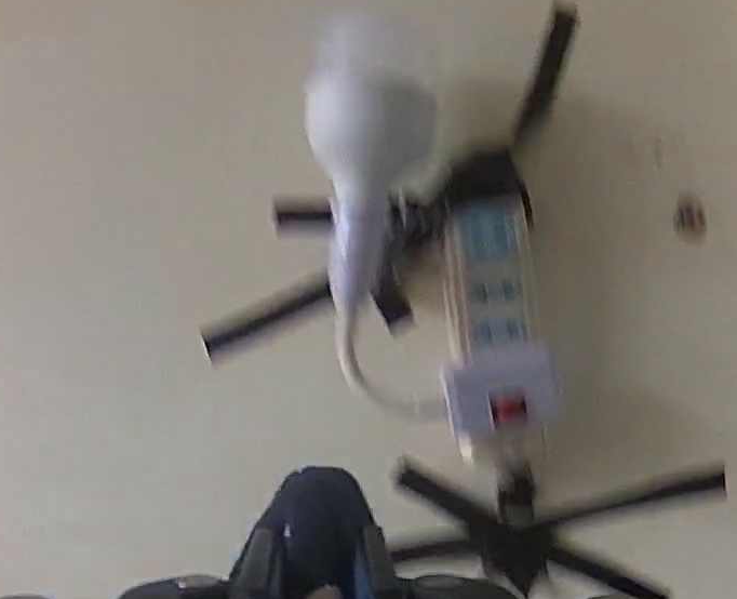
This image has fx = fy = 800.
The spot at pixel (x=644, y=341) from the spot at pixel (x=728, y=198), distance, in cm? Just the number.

10.5

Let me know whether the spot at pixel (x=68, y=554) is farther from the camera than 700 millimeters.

No

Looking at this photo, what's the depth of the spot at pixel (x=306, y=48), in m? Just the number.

0.492

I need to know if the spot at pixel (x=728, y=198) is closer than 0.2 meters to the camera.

No

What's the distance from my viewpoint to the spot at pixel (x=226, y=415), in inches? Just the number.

19.2

